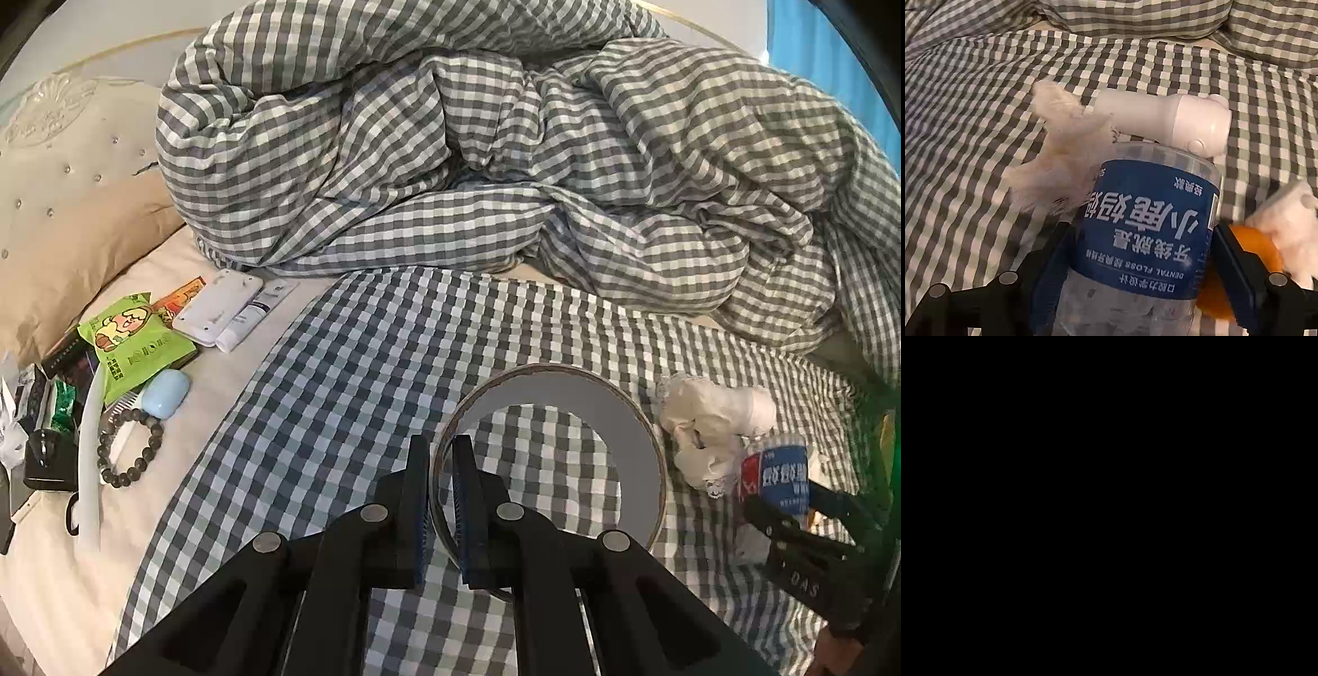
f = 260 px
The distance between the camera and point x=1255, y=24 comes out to 21.7 cm.
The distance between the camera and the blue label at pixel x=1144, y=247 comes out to 8.9 cm.
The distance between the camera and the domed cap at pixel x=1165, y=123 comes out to 17.0 cm.
